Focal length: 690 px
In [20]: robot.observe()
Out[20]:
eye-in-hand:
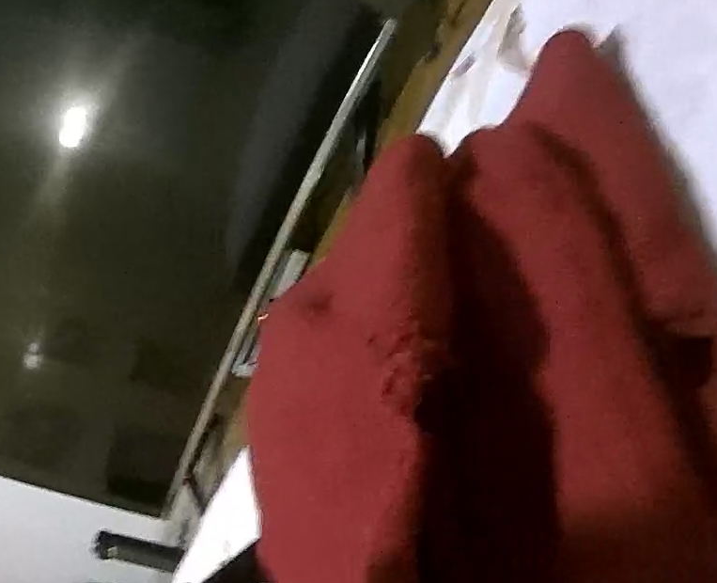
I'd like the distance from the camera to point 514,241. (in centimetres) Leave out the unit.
17.0

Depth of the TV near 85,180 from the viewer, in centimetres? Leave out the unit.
99.2

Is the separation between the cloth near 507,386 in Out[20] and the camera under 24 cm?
yes

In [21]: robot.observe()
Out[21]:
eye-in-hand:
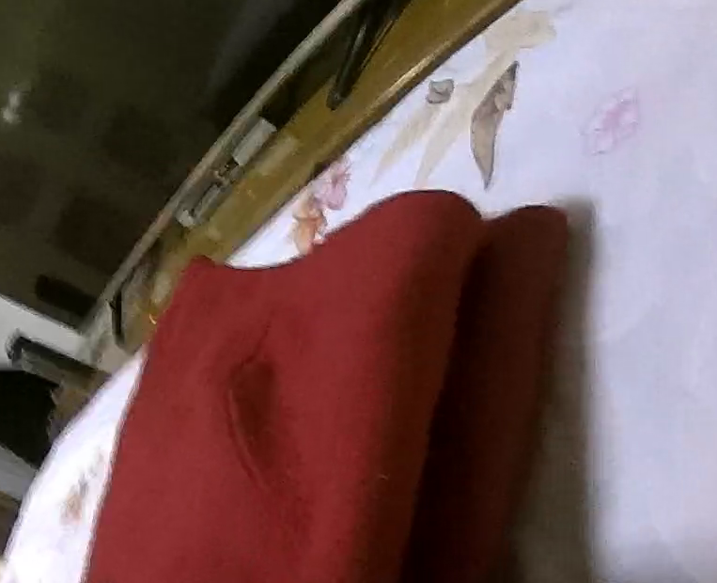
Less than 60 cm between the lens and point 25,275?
no

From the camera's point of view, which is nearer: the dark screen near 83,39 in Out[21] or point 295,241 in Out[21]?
point 295,241 in Out[21]

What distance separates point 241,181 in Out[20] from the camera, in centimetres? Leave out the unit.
101.8

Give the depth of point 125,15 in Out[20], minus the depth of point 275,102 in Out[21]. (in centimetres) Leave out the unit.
-17.9

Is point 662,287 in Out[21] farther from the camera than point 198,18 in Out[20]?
no

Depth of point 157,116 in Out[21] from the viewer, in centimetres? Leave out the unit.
103.4

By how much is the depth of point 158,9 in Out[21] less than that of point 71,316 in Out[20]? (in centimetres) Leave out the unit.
25.7

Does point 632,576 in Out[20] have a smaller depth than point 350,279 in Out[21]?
yes

